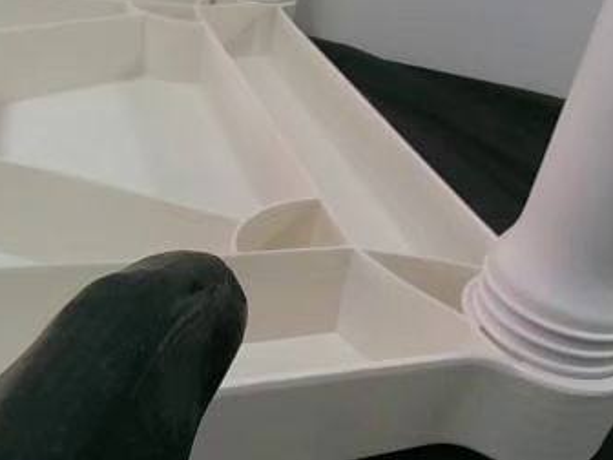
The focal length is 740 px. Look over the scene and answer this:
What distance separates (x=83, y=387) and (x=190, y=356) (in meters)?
0.018

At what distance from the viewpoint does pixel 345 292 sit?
245mm

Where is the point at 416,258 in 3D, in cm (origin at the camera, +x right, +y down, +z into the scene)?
(3.7, 0.9, 24.1)

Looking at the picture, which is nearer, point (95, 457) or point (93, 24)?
point (95, 457)

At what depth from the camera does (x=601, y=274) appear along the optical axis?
0.213 m

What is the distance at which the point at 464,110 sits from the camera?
0.450m

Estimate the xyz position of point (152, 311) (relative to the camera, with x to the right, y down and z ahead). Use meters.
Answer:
(-0.016, 0.008, 0.078)

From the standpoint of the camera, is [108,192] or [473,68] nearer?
[108,192]

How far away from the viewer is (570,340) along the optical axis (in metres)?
0.214

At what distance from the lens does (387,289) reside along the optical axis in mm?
237

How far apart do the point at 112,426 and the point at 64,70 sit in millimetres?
338

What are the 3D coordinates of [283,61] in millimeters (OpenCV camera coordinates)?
(-12, -97, 428)

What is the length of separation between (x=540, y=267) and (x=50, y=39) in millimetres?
261

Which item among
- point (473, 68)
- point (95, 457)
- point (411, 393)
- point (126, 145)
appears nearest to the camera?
point (95, 457)

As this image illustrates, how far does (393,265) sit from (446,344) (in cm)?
3.3

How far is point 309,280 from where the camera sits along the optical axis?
9.33 inches

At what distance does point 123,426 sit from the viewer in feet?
0.219

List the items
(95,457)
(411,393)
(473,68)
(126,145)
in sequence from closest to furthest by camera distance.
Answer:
1. (95,457)
2. (411,393)
3. (126,145)
4. (473,68)

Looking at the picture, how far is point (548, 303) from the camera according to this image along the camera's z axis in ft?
0.712

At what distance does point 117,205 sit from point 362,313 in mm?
89

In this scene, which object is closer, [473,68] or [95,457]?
[95,457]

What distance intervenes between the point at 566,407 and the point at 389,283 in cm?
6.6

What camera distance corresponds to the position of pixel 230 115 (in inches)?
14.20
